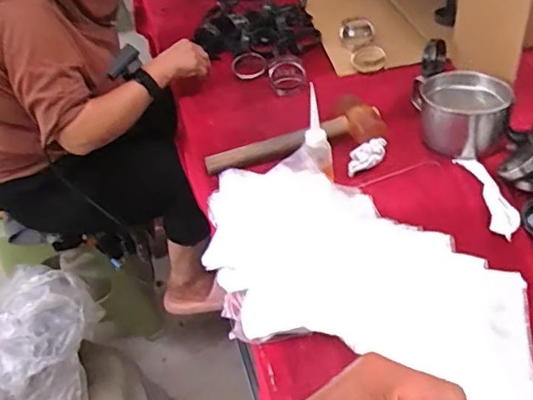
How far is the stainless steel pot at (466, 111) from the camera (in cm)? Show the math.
Edge pixels: (414, 101), (514, 101)
Actual span: about 15.8 cm
Span in pixels = 514 - 414 = 100 px
Focal length: about 520 px
Depth = focal length * actual span / span in pixels = 520 * 15.8 / 100 = 82.2 cm
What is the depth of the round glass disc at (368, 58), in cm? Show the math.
Edge pixels: (350, 58), (386, 58)
Actual span: about 7.5 cm
Span in pixels = 386 - 350 = 36 px
Depth = focal length * actual span / span in pixels = 520 * 7.5 / 36 = 108.3 cm
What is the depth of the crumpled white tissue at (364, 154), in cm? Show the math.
Edge pixels: (347, 164), (386, 146)
Actual span: about 6.6 cm
Span in pixels = sqrt((386 - 347)^2 + (164 - 146)^2) = 43 px
Depth = focal length * actual span / span in pixels = 520 * 6.6 / 43 = 79.8 cm
